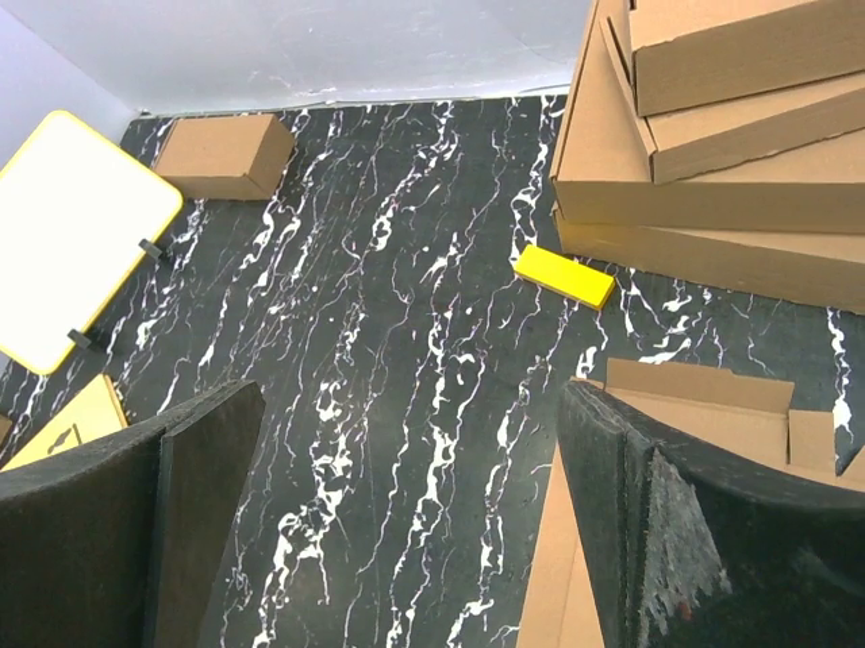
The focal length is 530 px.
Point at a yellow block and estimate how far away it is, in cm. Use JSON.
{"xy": [557, 273], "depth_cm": 47.6}
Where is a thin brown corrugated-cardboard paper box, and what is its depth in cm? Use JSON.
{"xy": [704, 53], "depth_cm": 28.8}
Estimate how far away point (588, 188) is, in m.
0.380
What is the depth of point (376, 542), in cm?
46.5
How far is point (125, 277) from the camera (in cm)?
69.9
